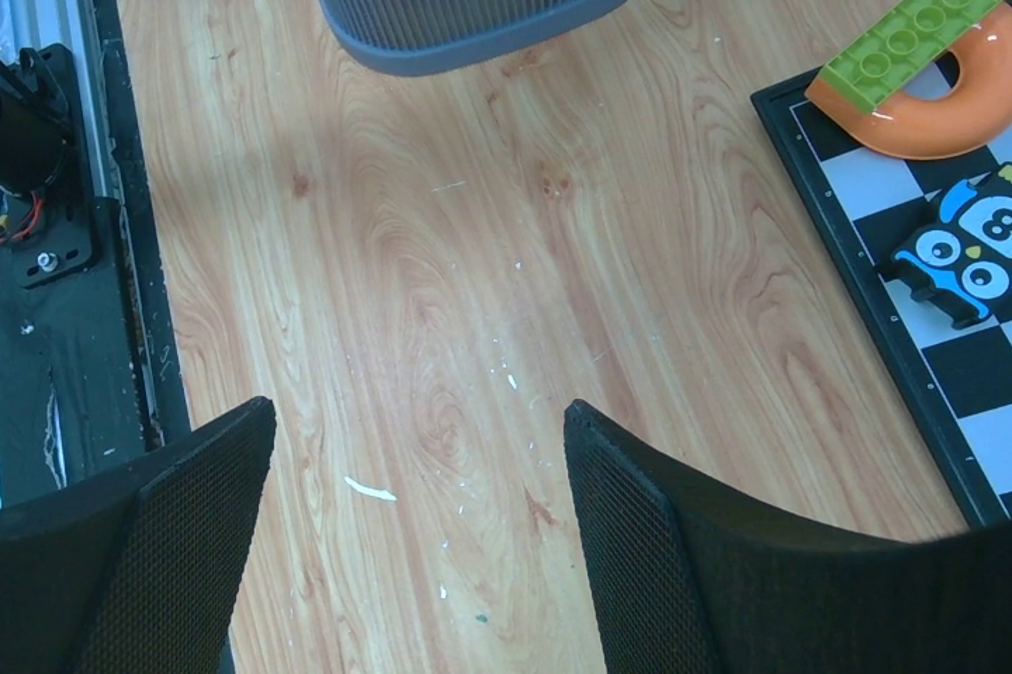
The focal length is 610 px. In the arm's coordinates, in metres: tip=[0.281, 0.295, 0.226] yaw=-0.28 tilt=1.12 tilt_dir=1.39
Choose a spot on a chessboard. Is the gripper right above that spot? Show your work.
Chessboard: at (966, 372)
Where the gripper would land: (506, 453)
Gap right in the picture ~ 0.221 m
Gap up in the picture ~ 0.033 m
Picture right, in the arm's axes = (cos(yaw), sin(yaw)) = (cos(-0.28), sin(-0.28)) = (0.961, -0.276)
Picture up, in the arm's axes = (-sin(yaw), cos(yaw)) = (0.276, 0.961)
Move = gap right * picture right + gap up * picture up = 0.221 * (0.961, -0.276) + 0.033 * (0.276, 0.961) = (0.221, -0.029) m
Target = tip + move = (0.281, 0.295) + (0.221, -0.029) = (0.502, 0.266) m
Distance to move = sqrt(0.221**2 + (-0.029)**2) = 0.223 m
Lined up (within 0.02 m)? 0.223 >= 0.02, so no
